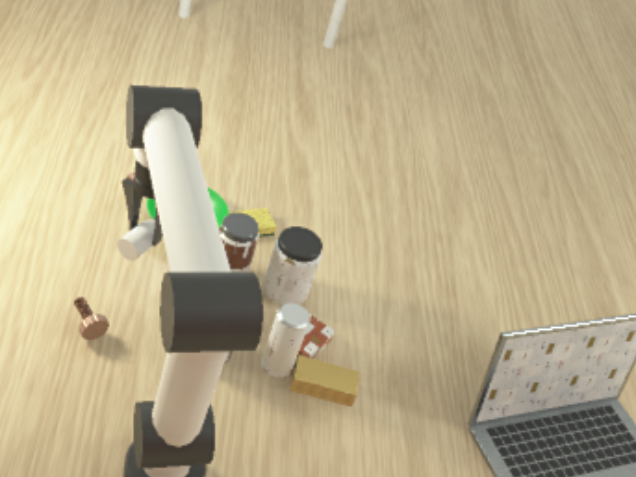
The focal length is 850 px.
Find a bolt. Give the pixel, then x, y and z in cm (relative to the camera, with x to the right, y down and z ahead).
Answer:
(91,322), at (-36.0, 13.2, 131.7)

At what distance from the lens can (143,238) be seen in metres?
1.355

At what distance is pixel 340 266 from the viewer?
1625mm

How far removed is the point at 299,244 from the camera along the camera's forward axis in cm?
145.0

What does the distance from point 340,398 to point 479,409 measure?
8.91 inches

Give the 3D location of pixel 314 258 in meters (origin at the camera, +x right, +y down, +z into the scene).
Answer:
(-0.008, 0.035, 1.445)

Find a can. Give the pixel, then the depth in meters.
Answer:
(284, 340), 1.322 meters

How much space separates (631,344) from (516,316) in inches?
9.47

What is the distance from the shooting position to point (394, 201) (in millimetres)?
1813

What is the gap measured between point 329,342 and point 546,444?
1.294 ft

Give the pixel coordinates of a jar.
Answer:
[293,266]

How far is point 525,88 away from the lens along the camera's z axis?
2.310 meters

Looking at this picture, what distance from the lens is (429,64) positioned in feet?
7.481

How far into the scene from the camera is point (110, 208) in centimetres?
158.0

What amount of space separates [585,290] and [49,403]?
3.553ft

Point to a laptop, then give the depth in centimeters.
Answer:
[570,427], 145.8 centimeters

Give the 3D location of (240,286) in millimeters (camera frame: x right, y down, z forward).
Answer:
(-85, 52, 908)

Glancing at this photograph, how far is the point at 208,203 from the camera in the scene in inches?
41.14
